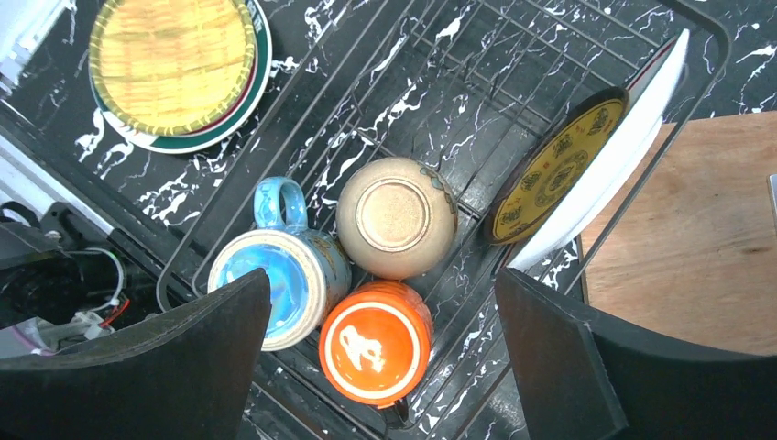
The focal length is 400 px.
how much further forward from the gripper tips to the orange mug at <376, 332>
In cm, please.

4 cm

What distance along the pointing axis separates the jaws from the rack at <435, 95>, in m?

0.28 m

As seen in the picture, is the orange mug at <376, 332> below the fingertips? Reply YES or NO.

YES

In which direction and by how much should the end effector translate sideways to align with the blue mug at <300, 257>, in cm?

left: 6 cm

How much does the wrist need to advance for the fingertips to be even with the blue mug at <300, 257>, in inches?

3 in

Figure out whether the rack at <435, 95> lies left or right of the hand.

right

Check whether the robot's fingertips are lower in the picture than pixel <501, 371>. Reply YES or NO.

NO

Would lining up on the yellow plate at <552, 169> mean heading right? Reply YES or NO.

YES

